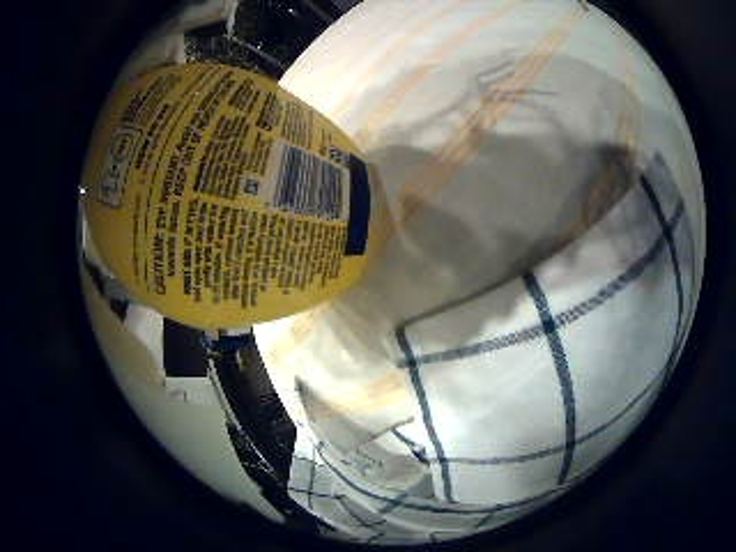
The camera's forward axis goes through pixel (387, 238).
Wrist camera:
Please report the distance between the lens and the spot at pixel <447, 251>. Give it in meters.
About 0.069 m.
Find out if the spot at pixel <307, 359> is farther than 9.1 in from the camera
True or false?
False.
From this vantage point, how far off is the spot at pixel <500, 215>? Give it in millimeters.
About 61 mm.
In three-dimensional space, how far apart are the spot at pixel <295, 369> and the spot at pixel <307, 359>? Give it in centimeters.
About 2.9 cm.
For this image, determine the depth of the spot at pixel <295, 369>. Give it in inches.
About 4.3 in.
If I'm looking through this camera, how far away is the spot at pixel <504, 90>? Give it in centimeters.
About 6.4 cm.
